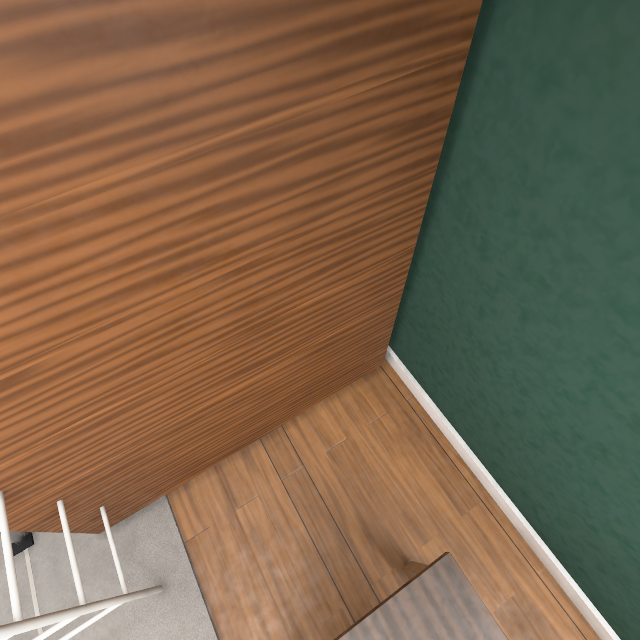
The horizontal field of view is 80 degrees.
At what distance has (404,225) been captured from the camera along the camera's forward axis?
1264 millimetres

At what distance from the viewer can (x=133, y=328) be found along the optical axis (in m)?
0.945

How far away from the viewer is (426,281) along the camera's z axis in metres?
1.582

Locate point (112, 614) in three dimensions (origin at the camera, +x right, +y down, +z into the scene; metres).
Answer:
(-0.964, 1.368, 1.766)

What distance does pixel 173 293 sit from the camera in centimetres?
92.8

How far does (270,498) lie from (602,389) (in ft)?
5.242

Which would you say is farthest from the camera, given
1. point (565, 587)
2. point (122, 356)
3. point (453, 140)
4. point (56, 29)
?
point (565, 587)

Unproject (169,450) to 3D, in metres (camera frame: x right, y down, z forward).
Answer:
(-0.640, 0.555, 1.616)

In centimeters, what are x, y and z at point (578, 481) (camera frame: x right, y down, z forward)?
(90.6, 56.6, 133.3)

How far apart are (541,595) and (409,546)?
616 mm

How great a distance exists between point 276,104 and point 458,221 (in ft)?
2.487

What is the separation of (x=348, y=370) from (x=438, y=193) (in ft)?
3.646

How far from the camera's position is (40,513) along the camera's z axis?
1.420m

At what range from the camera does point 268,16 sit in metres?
0.588

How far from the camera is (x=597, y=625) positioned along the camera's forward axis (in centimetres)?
164.5

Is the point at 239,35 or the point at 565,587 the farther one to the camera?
the point at 565,587

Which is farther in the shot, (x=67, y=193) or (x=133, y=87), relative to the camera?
(x=67, y=193)

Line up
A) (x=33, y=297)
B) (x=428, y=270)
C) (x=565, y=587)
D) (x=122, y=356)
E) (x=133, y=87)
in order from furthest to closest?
(x=565, y=587)
(x=428, y=270)
(x=122, y=356)
(x=33, y=297)
(x=133, y=87)

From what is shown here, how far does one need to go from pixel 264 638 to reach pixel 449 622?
1024 mm

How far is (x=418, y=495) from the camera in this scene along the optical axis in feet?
6.519

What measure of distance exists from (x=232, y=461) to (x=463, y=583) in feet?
4.318

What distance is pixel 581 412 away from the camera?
116.2cm
